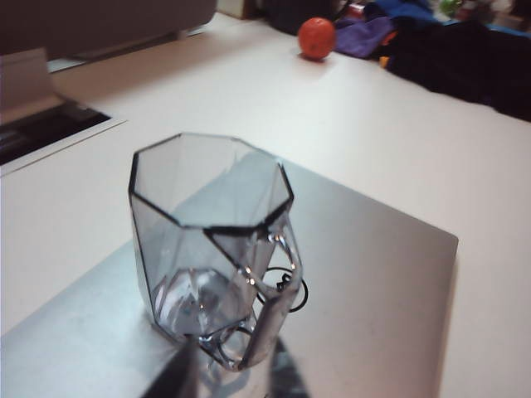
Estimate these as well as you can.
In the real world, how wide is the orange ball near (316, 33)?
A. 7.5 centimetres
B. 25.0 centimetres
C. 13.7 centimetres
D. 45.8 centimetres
A
